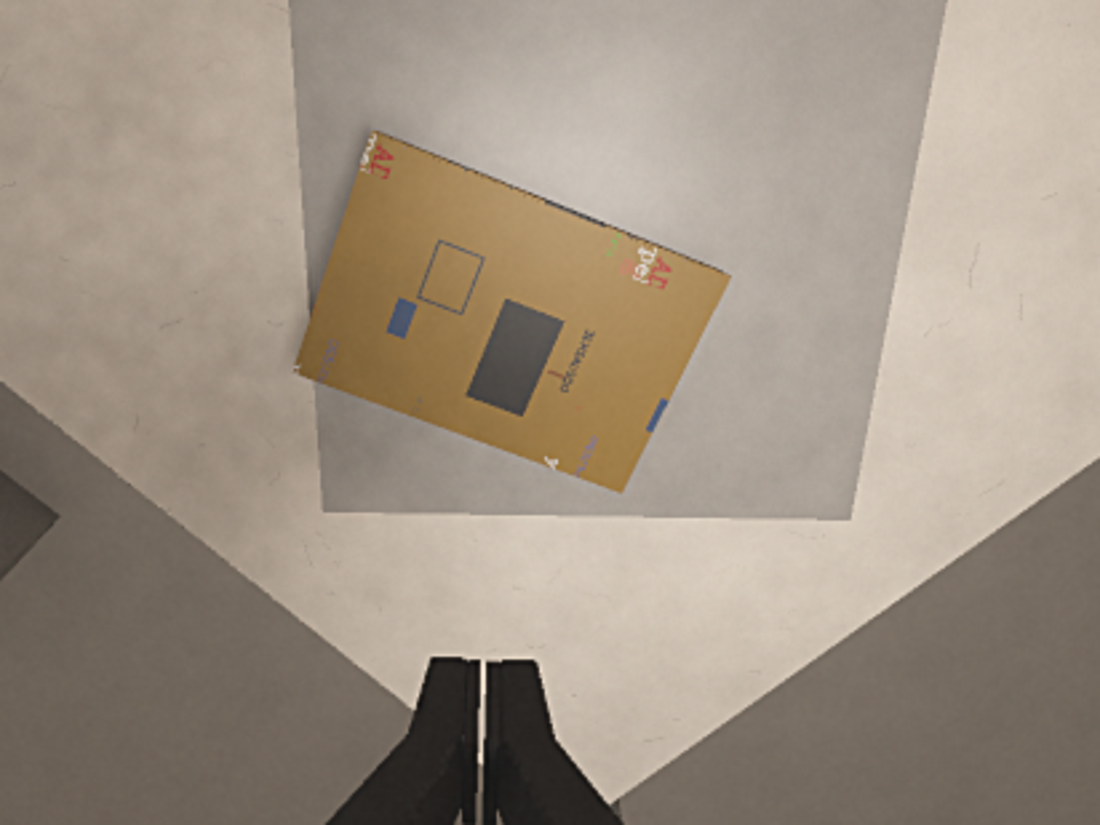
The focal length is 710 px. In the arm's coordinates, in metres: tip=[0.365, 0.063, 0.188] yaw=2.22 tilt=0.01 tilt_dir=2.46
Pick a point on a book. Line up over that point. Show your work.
Book: at (503, 313)
Going straight down, the gripper lands at: (489, 336)
Offset right in the image ≈ 0.005 m
Offset up in the image ≈ 0.012 m
Image right, in the arm's axes = (cos(yaw), sin(yaw)) = (cos(2.22), sin(2.22)) = (-0.605, 0.797)
Image up, in the arm's axes = (-sin(yaw), cos(yaw)) = (-0.797, -0.605)
Move = offset right × image right + offset up × image up = 0.005 × (-0.605, 0.797) + 0.012 × (-0.797, -0.605) = (-0.013, -0.003) m
New position = tip + move = (0.365, 0.063) + (-0.013, -0.003) = (0.352, 0.060) m
Distance to move = √((-0.013)² + (-0.003)²) = 0.013 m
Lined up already (within 0.02 m)? 0.013 < 0.02, so yes
